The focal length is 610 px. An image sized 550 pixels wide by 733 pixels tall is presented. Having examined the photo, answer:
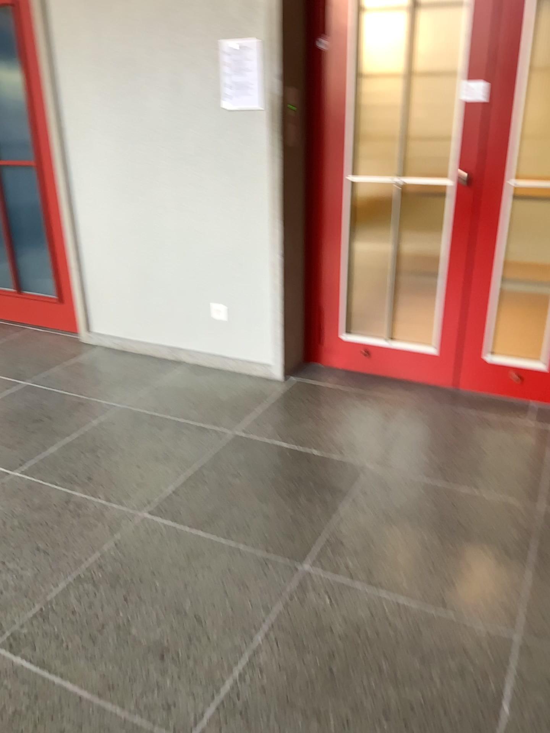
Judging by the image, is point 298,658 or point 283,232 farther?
point 283,232

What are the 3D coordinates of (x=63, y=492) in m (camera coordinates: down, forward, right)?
(0.52, 2.48, -0.86)

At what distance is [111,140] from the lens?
3.44 m

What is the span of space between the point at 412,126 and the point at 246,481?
1.86 m

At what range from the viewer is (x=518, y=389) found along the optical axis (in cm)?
312

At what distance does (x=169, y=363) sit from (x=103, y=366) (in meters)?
0.39

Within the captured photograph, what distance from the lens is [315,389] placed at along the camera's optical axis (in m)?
3.34

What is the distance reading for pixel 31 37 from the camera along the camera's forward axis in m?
3.43

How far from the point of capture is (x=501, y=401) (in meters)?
3.16

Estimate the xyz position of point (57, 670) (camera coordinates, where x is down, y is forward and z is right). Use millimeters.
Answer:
(846, 1692, -605)

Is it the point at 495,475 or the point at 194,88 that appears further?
the point at 194,88

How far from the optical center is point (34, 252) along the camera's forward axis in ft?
13.9

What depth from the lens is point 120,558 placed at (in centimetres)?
211

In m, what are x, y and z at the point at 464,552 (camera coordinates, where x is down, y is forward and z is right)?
(0.65, 2.11, 0.65)

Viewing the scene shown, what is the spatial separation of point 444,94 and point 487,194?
1.66 feet

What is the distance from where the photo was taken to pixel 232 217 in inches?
129

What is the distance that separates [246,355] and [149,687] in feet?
6.96

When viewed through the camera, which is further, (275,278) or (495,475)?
(275,278)

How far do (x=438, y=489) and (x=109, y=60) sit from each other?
9.03ft

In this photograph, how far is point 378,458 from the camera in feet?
8.85

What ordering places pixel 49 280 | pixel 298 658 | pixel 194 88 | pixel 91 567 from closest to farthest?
pixel 298 658 → pixel 91 567 → pixel 194 88 → pixel 49 280

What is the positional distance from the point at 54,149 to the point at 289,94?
5.01 ft

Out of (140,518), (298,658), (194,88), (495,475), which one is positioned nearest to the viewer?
(298,658)
